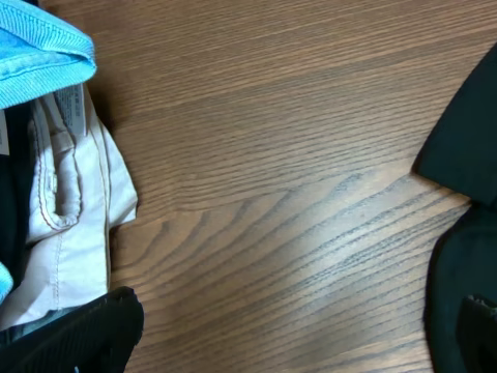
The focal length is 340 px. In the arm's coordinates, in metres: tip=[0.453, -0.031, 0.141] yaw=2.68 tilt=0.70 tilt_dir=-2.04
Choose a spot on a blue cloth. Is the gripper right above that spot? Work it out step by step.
Blue cloth: at (30, 52)
Spot straight below the gripper: (297, 286)
Gap right in the image ≈ -0.143 m
Gap up in the image ≈ 0.122 m
Image right, in the arm's axes = (cos(yaw), sin(yaw)) = (cos(2.68), sin(2.68)) = (-0.895, 0.445)
Image up, in the arm's axes = (-sin(yaw), cos(yaw)) = (-0.445, -0.895)
Move = gap right · image right + gap up · image up = -0.143 · (-0.895, 0.445) + 0.122 · (-0.445, -0.895) = (0.074, -0.173) m
Target = tip + move = (0.453, -0.031) + (0.074, -0.173) = (0.527, -0.204) m
Distance to move = √(0.074² + (-0.173)²) = 0.188 m
Lined up (within 0.02 m)? 0.188 ≥ 0.02, so no
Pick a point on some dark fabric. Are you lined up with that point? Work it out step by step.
Dark fabric: at (0, 174)
Spot straight below the gripper: (297, 286)
Gap right in the image ≈ -0.160 m
Gap up in the image ≈ 0.060 m
Image right, in the arm's axes = (cos(yaw), sin(yaw)) = (cos(2.68), sin(2.68)) = (-0.895, 0.445)
Image up, in the arm's axes = (-sin(yaw), cos(yaw)) = (-0.445, -0.895)
Move = gap right · image right + gap up · image up = -0.160 · (-0.895, 0.445) + 0.060 · (-0.445, -0.895) = (0.116, -0.125) m
Target = tip + move = (0.453, -0.031) + (0.116, -0.125) = (0.569, -0.156) m
Distance to move = √(0.116² + (-0.125)²) = 0.171 m
Lined up (within 0.02 m)? 0.171 ≥ 0.02, so no
